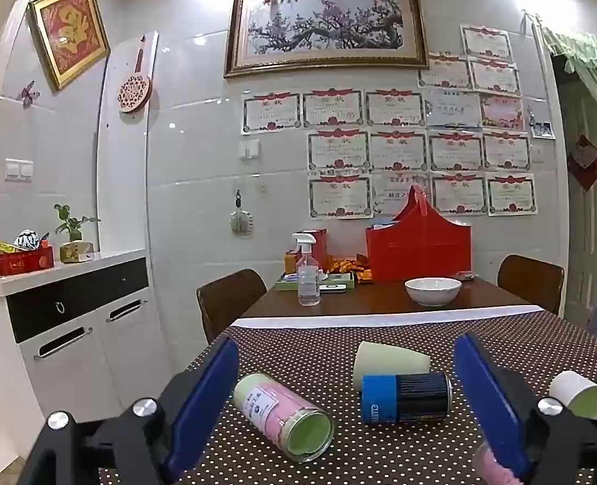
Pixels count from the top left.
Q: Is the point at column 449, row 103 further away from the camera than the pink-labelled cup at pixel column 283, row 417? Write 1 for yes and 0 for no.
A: 1
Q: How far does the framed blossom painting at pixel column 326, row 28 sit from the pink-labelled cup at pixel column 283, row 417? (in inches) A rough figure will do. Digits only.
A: 64
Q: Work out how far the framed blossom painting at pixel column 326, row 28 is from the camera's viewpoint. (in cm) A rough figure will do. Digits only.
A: 139
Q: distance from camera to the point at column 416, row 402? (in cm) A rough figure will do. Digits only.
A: 35
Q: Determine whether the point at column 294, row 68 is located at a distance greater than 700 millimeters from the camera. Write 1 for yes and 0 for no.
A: 1
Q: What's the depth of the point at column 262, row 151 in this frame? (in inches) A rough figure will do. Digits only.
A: 59
